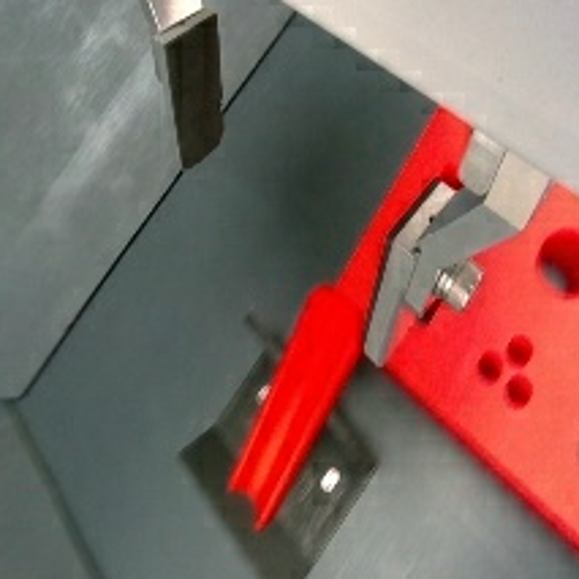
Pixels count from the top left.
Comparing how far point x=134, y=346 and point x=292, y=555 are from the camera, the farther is point x=134, y=346.
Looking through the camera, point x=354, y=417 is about 35.2 centimeters away.
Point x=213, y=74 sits 14.0 centimeters from the camera.
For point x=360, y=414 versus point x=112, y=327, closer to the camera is point x=360, y=414.
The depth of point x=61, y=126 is 39.1 centimeters.
